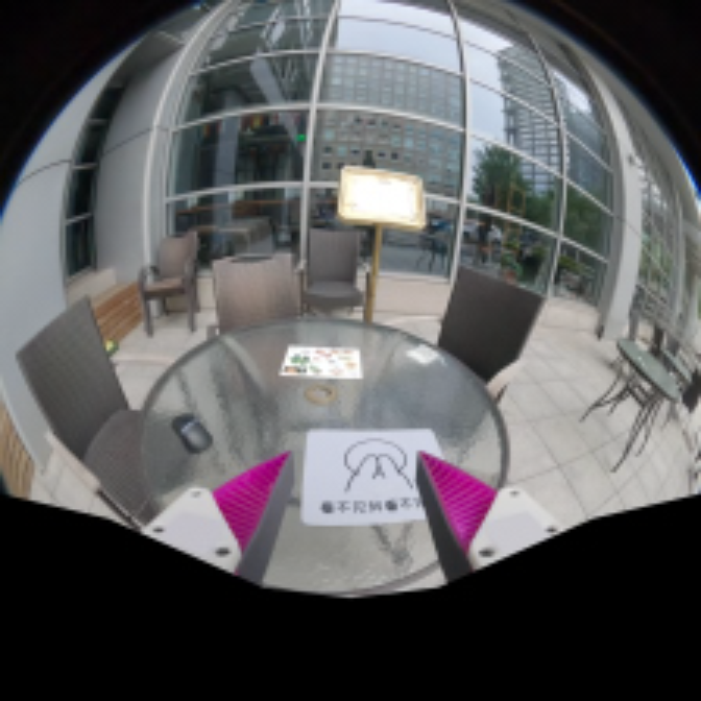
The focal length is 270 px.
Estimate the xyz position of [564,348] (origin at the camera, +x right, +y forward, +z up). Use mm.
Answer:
(2860, 2824, 9)

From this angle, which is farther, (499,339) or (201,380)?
(499,339)

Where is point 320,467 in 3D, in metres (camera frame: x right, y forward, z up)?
(-0.055, 0.461, -0.213)

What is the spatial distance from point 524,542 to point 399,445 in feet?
1.570

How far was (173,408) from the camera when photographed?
0.547 meters

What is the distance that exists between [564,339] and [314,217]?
3813 mm

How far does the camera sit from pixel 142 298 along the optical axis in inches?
82.83

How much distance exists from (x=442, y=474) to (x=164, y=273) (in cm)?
334.4

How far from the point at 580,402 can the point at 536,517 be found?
2.797 metres

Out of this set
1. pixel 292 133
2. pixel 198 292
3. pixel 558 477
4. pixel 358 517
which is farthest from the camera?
pixel 198 292

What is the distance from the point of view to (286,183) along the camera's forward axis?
2.524 meters

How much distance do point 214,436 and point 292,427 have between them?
169 mm

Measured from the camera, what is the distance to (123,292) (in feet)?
7.153

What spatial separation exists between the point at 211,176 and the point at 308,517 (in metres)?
3.472

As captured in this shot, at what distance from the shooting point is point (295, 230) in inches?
113.29

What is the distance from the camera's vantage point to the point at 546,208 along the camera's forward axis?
2.662 metres

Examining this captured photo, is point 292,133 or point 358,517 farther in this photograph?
point 292,133

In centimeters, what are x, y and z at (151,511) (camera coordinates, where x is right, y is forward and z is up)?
(-60.7, 53.7, -49.4)

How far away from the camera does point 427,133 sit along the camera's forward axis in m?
2.282

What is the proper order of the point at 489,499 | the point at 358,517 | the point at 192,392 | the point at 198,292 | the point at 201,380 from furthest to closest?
the point at 198,292 → the point at 201,380 → the point at 192,392 → the point at 358,517 → the point at 489,499

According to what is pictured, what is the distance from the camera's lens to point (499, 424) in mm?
579

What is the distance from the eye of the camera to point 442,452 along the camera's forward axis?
507mm

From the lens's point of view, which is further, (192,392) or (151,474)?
(192,392)
